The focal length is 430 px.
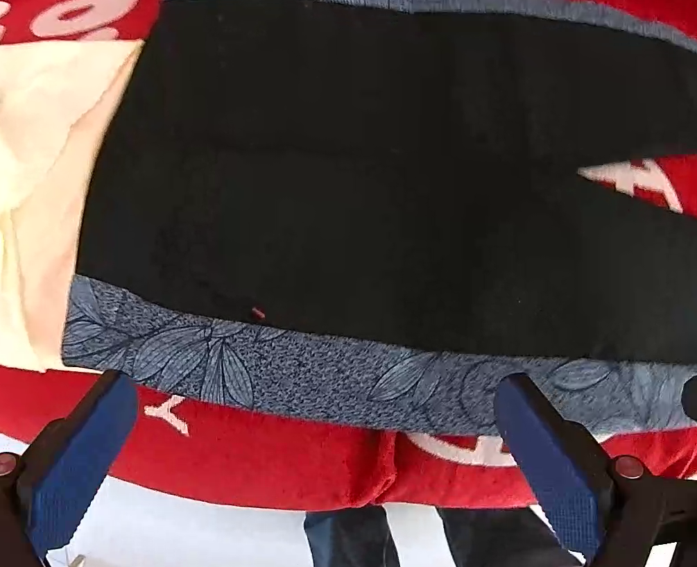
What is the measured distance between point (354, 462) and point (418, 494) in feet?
0.21

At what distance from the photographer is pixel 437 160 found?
0.906 feet

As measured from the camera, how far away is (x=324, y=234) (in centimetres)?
26.5

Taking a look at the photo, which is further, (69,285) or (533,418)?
(69,285)

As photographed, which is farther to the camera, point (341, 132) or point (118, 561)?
point (118, 561)

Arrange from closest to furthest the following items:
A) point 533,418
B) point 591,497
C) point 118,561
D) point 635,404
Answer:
point 591,497
point 533,418
point 635,404
point 118,561

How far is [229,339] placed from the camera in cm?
25.6

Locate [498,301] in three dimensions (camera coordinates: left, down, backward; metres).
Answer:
(-0.095, 0.012, -0.261)

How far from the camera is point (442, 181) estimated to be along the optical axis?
0.893 feet

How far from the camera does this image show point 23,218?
26.0 centimetres

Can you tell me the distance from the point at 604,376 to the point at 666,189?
0.17 m

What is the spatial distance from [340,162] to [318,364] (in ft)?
0.42

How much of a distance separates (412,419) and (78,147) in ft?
1.02

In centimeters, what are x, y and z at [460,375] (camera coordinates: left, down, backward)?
(-7.1, 5.9, -26.1)

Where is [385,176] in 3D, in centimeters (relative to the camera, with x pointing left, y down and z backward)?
(-2.5, -6.9, -27.3)

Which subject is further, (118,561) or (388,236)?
(118,561)

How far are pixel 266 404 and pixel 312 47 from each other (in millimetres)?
262

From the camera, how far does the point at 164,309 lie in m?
0.25

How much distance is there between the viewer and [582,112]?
0.944ft

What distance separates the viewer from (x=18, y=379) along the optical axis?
27.3 centimetres

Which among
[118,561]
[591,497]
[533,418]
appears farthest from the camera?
[118,561]

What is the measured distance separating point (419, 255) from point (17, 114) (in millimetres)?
358

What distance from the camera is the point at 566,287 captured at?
0.26m
